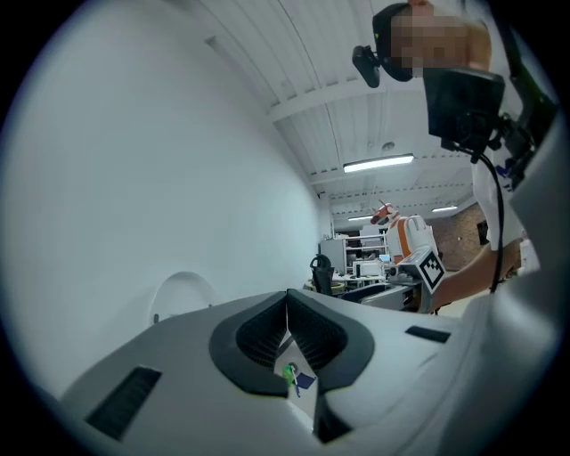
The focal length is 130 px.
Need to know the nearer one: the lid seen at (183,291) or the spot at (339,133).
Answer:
The lid seen at (183,291).
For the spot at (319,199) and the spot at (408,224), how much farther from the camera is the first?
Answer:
9.5 feet.
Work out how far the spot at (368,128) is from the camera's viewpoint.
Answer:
5.2 feet.
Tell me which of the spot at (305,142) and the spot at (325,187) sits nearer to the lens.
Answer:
The spot at (305,142).
